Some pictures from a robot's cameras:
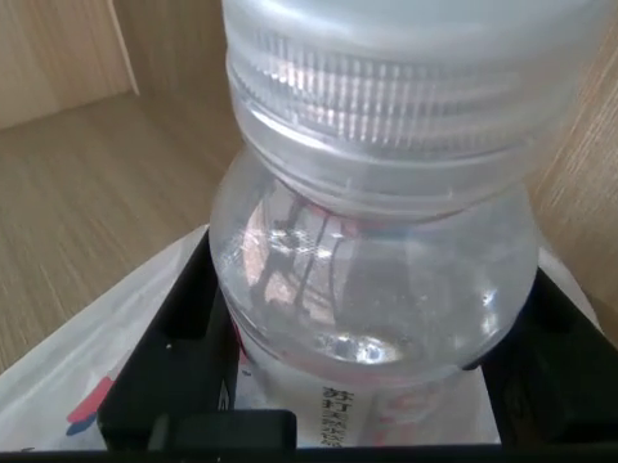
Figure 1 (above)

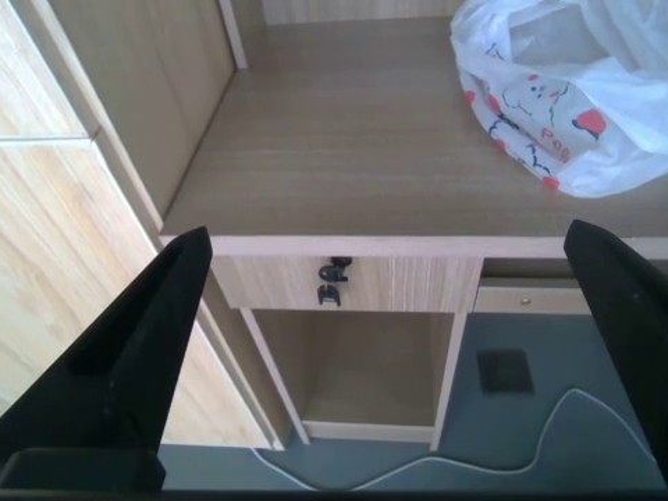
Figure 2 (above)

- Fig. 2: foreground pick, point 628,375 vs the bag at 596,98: point 628,375
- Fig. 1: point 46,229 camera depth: 323 mm
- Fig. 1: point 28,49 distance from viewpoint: 390 mm
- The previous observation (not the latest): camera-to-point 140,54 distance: 435 mm
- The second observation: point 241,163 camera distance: 512 mm
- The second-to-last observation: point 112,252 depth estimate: 307 mm
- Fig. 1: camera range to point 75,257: 303 mm
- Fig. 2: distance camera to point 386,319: 1017 mm
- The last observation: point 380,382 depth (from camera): 934 mm
